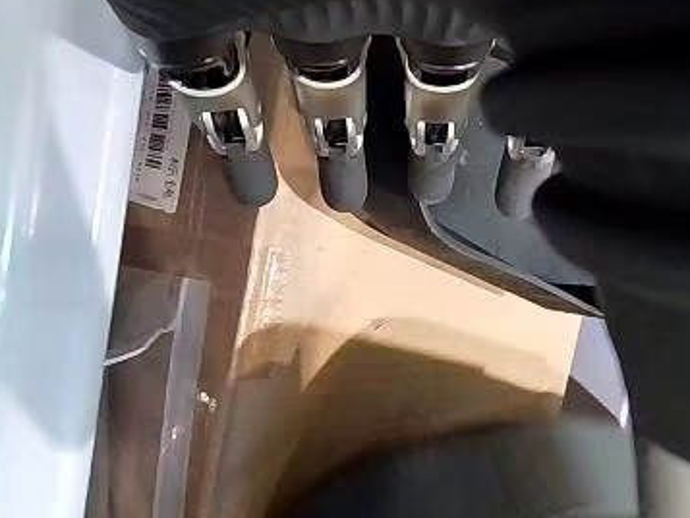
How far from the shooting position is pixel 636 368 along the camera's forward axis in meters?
0.06

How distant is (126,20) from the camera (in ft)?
0.30

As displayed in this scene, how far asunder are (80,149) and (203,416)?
0.413 ft

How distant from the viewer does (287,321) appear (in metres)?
0.21

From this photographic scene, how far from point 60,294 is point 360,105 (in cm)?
8.3

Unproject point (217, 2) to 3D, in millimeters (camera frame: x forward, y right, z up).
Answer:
(83, -16, 33)

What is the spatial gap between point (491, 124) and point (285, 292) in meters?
0.14

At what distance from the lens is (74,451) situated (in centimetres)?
10.2

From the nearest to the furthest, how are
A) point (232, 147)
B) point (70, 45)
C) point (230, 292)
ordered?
point (70, 45)
point (232, 147)
point (230, 292)

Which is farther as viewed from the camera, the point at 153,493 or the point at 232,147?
the point at 153,493

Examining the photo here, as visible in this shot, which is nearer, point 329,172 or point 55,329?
point 55,329

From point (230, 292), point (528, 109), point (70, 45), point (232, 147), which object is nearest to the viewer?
point (528, 109)

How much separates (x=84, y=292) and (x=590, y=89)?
8.2cm

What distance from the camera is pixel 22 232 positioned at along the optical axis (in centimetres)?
9.5

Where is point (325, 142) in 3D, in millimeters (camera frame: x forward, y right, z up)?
(161, -5, 30)

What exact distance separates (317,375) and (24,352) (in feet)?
0.43

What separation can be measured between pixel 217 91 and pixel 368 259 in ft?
0.36

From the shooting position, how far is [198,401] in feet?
0.67

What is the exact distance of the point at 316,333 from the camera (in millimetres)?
214

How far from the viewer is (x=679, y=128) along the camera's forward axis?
1.86 inches

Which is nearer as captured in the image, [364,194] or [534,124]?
[534,124]

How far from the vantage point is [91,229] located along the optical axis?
10.0cm

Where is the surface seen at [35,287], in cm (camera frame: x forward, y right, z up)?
(9.7, -4.8, -0.5)
